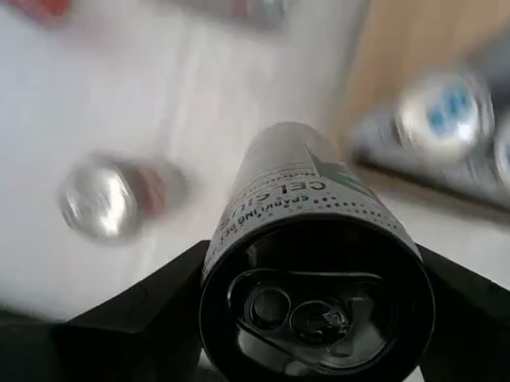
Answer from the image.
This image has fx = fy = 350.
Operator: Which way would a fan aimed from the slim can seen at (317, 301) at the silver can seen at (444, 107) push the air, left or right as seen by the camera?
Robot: right
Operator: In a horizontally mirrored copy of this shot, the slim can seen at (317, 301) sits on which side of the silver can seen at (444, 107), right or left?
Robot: right
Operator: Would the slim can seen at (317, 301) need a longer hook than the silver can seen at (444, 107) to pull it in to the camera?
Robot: no
